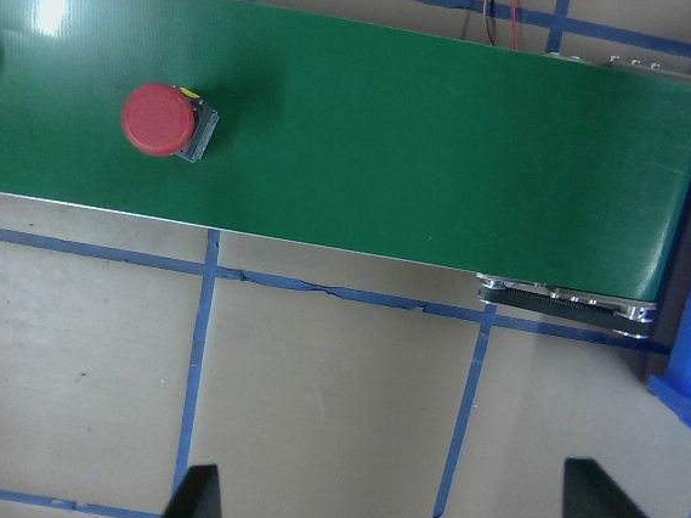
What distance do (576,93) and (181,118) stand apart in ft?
0.83

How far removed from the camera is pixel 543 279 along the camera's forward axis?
1.308ft

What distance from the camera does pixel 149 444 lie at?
49.8 cm

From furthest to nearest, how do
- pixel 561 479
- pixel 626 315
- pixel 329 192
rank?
pixel 561 479, pixel 626 315, pixel 329 192

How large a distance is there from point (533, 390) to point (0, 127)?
46.0 centimetres

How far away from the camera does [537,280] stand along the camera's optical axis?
1.308 feet

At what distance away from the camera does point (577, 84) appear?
375 millimetres

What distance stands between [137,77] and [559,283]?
31.9 cm

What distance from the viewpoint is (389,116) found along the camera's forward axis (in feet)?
1.24

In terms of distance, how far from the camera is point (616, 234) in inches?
15.54

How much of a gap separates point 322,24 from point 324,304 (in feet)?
0.72

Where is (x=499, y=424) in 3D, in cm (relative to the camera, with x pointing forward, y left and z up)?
(50.0, -13.7, -14.8)

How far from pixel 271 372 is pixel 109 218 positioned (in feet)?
0.60

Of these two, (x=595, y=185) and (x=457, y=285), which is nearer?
(x=595, y=185)

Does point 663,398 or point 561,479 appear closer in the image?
point 663,398

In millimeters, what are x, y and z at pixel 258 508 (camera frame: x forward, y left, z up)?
(513, 80, -229)

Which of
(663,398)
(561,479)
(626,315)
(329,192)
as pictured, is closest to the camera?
(329,192)

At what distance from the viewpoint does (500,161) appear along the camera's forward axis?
0.39m

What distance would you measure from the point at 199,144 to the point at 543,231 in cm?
24.0

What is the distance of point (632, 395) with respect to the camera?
496mm

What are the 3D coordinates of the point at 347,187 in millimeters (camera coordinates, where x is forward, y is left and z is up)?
(385, -2, 48)

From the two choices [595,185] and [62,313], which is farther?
[62,313]

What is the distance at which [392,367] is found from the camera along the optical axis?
19.21 inches
